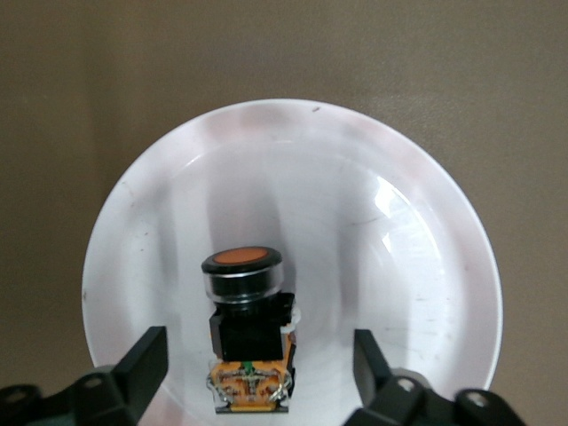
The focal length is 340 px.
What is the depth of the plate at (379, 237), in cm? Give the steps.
Physical size: about 18.0 cm
Edge pixels: (85, 263), (494, 261)
Apparent size = sqrt((494 - 85)^2 + (263 - 261)^2) = 409 px
Distance from the camera = focal length * physical size / apparent size = 340 * 18.0 / 409 = 15.0 cm
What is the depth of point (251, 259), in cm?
14.3
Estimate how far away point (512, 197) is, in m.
0.15
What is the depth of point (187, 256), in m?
0.17
